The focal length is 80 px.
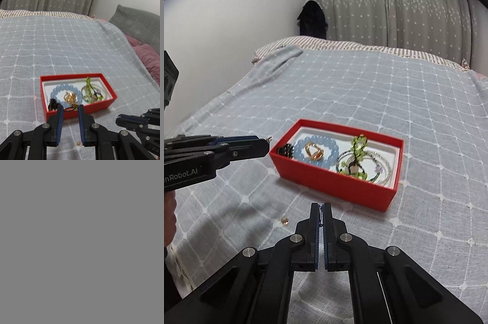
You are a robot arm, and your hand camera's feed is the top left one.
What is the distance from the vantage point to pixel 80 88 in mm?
239

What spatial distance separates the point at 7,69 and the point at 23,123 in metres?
0.210

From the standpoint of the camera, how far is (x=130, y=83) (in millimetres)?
407

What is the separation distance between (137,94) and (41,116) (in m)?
0.391

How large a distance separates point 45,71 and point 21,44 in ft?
0.916

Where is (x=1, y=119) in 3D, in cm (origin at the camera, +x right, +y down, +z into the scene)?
(-17.6, 9.0, 14.1)

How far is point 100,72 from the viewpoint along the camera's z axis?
40.3 cm

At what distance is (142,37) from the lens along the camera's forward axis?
877 mm

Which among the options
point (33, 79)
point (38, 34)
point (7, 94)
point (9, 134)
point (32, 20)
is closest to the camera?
point (9, 134)

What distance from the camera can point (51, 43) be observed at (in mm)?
502

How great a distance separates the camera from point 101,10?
161.7cm

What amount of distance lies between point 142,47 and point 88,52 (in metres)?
0.665

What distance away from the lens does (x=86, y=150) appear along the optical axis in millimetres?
161

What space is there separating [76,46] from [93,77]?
1.128 ft

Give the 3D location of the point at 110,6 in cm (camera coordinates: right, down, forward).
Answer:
(66.7, -149.2, 139.9)

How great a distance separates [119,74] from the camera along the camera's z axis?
0.438 metres

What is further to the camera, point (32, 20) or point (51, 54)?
point (32, 20)

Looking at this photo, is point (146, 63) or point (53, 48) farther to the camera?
point (146, 63)

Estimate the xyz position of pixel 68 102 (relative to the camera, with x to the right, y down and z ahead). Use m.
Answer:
(-0.024, 0.048, 0.196)

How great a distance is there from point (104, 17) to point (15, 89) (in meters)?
2.035

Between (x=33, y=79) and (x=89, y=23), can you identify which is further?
(x=89, y=23)

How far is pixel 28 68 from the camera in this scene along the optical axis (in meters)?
0.291

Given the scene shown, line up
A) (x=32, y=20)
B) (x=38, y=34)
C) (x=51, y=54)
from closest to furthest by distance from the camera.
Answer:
(x=51, y=54) → (x=38, y=34) → (x=32, y=20)
